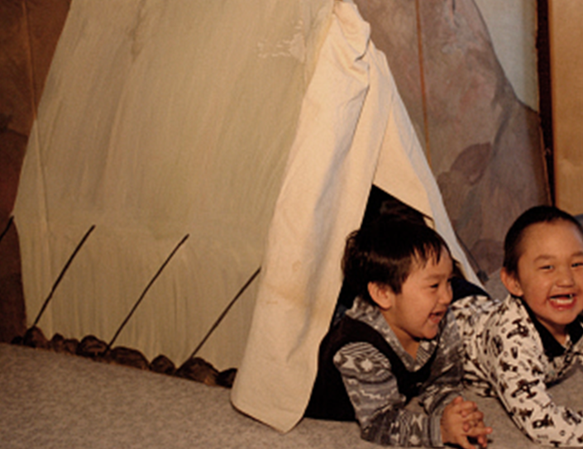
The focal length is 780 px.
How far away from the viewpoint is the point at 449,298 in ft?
5.10

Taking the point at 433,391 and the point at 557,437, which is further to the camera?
the point at 433,391

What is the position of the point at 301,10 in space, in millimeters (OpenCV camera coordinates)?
(22, -462, 1670)

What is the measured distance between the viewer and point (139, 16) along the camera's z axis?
6.43 ft

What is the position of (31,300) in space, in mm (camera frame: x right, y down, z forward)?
(-747, 219, 2266)

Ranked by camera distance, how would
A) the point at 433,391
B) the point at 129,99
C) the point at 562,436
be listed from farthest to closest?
the point at 129,99 > the point at 433,391 > the point at 562,436

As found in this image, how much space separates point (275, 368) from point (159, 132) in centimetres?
67

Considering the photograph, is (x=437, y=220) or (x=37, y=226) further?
(x=37, y=226)

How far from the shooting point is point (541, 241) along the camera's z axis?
1474mm

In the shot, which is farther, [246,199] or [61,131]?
[61,131]

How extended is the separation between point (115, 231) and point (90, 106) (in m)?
0.34

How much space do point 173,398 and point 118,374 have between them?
0.83ft

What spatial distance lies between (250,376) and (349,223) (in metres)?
0.39

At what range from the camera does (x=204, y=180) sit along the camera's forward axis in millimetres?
1868

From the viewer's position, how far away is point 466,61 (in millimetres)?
2342

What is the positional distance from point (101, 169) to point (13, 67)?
0.41 m

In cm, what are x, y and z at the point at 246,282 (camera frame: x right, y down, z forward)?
(-10, 14, 182)

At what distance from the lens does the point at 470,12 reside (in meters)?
2.35

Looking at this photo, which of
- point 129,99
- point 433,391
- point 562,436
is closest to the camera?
point 562,436

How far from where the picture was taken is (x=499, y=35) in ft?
8.19

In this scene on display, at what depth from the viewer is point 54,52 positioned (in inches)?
83.5

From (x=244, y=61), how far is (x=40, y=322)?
1014mm

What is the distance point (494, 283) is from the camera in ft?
7.83
